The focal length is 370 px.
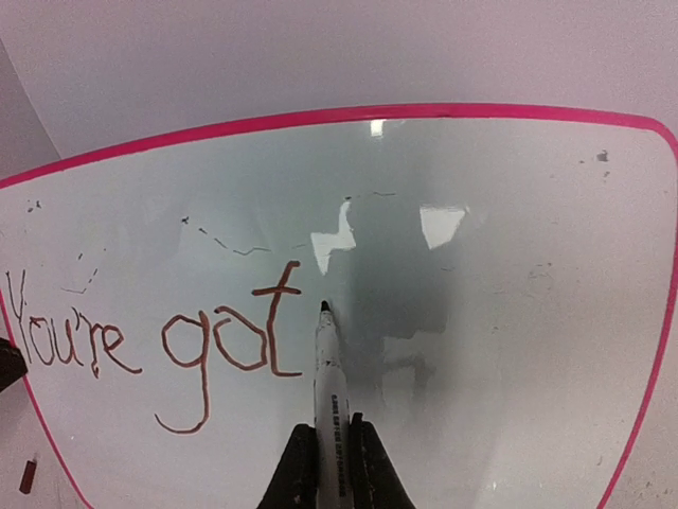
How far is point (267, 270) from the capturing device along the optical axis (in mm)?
154

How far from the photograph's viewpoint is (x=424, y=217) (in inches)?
5.51

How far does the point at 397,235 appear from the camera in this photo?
143 millimetres

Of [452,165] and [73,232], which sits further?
[73,232]

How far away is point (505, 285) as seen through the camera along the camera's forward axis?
140 millimetres

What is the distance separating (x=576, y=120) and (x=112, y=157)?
0.214 meters

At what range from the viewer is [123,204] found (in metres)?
0.159

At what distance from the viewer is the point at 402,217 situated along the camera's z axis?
0.463 ft

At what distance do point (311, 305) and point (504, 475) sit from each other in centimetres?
14.3

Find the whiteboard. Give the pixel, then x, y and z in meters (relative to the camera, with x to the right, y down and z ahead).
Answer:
(509, 318), at (0.076, 0.027, 0.143)

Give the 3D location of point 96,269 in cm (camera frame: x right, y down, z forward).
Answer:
(-12.8, 0.8, 17.0)

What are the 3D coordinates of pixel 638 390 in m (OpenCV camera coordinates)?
(0.164, 0.073, 0.138)

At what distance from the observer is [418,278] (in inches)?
5.72

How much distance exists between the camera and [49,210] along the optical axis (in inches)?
6.65

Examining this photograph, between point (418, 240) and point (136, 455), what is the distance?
22.8cm

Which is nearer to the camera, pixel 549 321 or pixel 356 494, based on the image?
pixel 356 494

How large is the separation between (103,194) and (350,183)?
0.126 m

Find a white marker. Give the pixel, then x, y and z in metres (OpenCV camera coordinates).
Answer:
(329, 382), at (-0.001, 0.038, 0.104)

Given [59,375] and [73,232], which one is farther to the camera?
[59,375]
